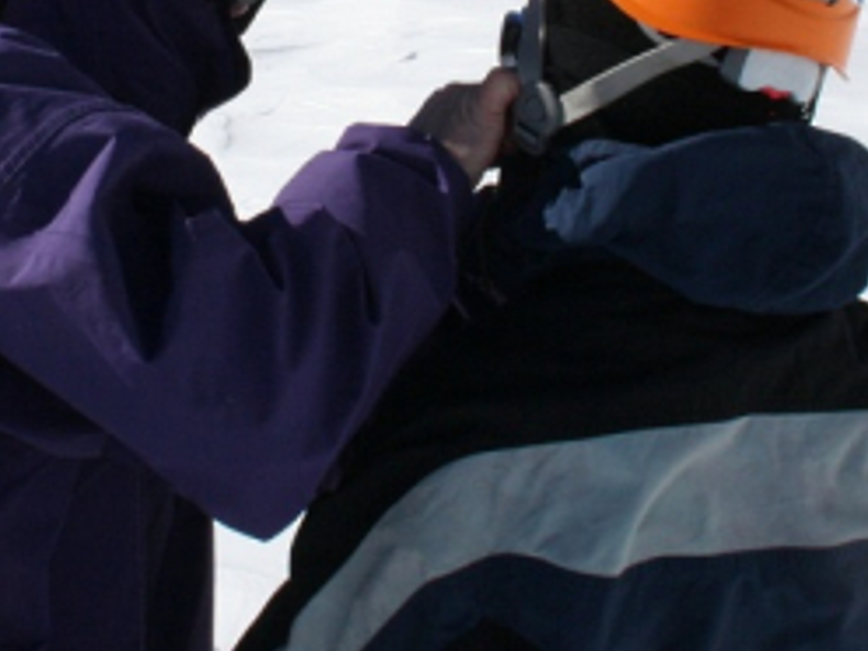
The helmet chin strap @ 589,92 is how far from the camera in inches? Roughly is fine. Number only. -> 53
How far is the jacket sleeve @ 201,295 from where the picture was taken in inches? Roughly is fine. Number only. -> 43
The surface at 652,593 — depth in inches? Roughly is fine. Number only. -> 46
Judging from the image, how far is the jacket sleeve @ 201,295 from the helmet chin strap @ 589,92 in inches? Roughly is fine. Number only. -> 15
